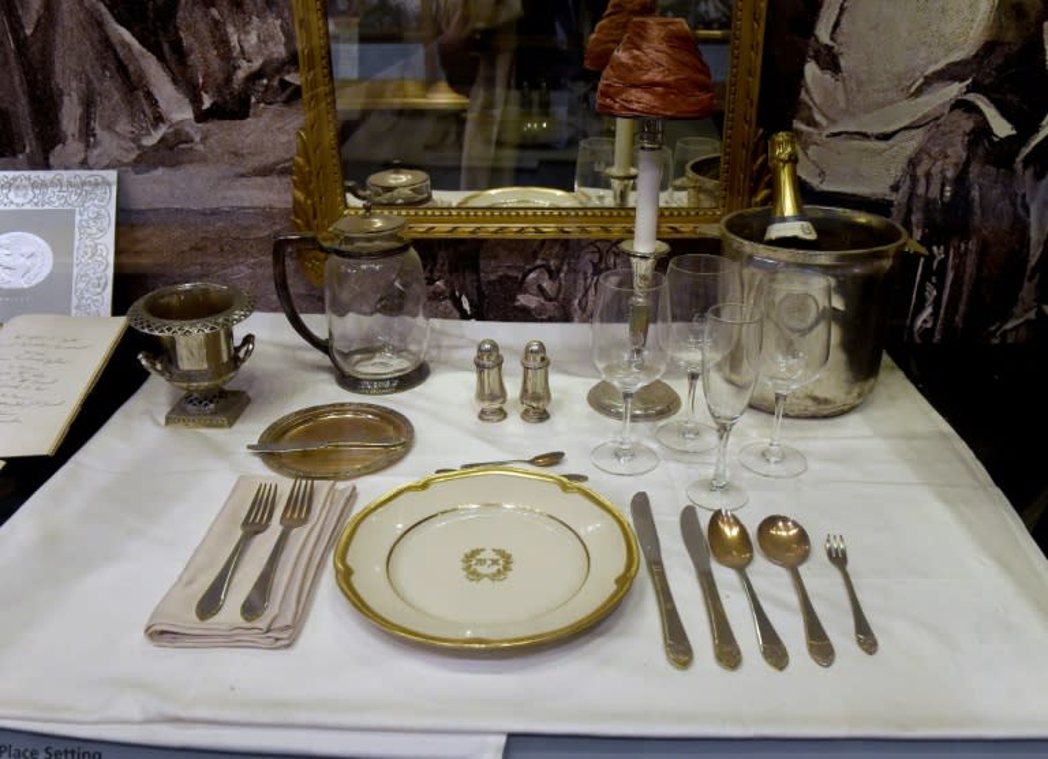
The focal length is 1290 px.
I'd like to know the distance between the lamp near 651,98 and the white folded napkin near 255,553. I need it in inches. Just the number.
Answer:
23.9
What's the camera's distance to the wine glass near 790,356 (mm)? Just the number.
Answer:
1328
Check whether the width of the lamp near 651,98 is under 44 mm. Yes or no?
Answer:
no
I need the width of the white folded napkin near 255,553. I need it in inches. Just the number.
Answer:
4.7
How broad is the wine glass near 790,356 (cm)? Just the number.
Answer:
6.8
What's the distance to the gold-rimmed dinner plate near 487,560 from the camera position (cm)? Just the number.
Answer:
116.7
